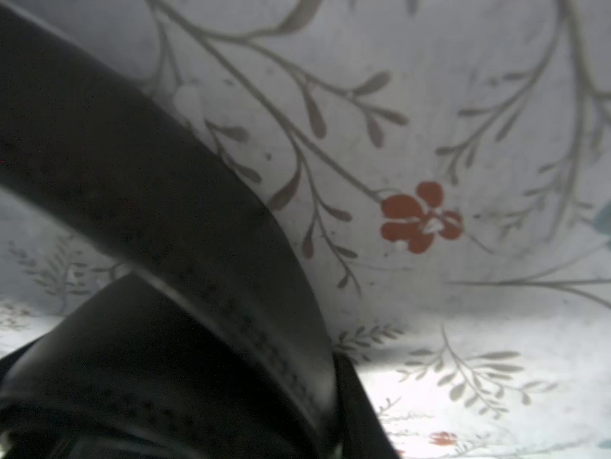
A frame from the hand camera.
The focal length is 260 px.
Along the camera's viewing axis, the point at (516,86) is 46 millimetres out.
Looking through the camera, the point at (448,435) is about 110 millimetres away.
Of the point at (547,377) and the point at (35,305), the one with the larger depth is the point at (35,305).
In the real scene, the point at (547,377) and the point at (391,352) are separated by 51 millimetres, point to point.
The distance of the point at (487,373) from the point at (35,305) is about 172 millimetres.
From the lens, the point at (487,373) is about 87 millimetres away.
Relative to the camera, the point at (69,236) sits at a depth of 86 millimetres.
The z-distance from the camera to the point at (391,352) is 89 millimetres.
